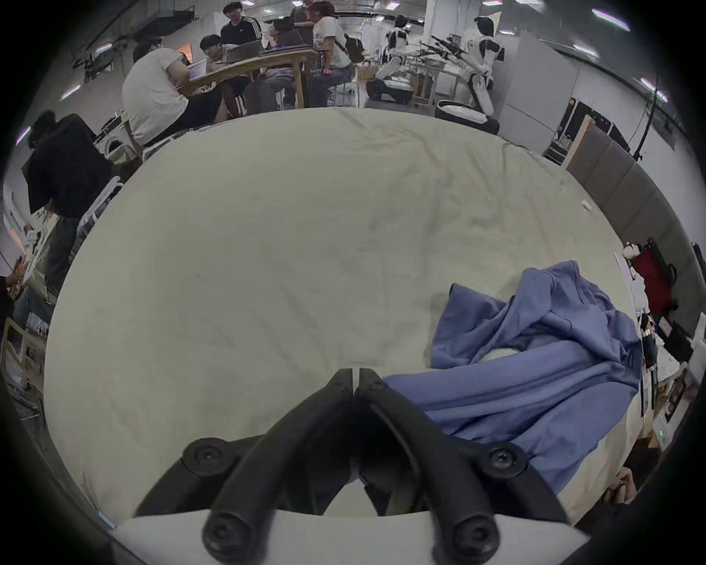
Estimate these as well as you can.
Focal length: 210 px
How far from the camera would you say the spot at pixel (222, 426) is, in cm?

13.1 cm.

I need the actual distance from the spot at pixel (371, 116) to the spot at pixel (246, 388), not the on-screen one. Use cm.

72.2 cm.

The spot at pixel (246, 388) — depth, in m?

0.152 m.

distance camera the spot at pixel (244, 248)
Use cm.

22.9 cm.

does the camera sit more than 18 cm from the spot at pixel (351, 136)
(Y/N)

Y.

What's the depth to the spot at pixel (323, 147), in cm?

37.3 cm.

